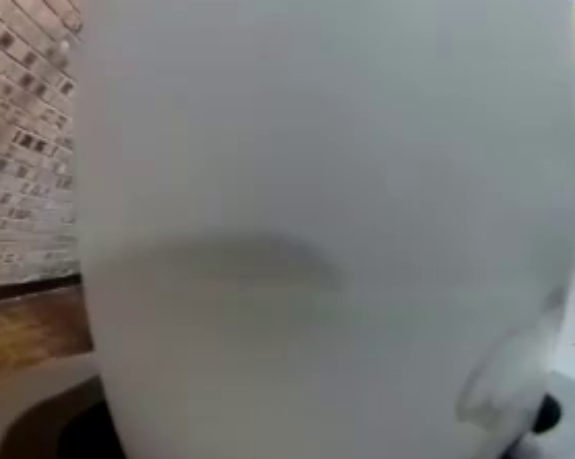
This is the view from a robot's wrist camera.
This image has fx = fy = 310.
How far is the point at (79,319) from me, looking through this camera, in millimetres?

It's roughly 1474 mm from the lens.

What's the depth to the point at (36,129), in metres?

The camera is 0.837 m from the point at (36,129).

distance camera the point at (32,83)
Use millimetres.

Around 715 mm.

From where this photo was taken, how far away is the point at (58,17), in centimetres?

The point at (58,17) sits about 64.0 cm away.

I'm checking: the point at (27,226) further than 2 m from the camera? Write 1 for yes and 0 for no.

0

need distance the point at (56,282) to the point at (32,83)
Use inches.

My estimate is 43.4 in.

